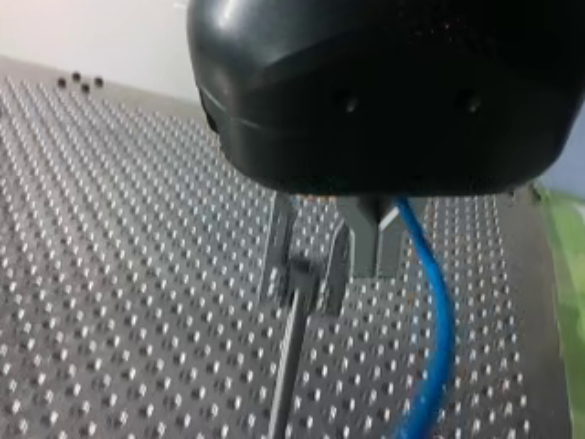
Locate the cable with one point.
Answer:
[441, 321]

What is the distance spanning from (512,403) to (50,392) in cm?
25.7

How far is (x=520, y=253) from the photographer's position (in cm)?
47.9

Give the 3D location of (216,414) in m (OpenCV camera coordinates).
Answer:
(-0.039, 0.101, 0.290)

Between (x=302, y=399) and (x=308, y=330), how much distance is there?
5.9cm

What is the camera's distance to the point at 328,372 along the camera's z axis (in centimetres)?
32.6

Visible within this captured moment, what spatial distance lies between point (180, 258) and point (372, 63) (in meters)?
0.348

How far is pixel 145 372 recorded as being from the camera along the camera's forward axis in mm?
310

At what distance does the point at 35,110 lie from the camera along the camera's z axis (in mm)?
601

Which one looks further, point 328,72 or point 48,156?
point 48,156

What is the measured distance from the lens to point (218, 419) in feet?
0.944

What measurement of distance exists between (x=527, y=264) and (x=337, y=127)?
0.433 meters

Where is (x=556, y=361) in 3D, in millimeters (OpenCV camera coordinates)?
(177, 95, 359)

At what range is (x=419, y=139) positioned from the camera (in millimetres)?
83

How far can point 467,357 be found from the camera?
35.1cm

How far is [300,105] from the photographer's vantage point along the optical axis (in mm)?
79

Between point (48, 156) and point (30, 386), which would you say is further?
point (48, 156)
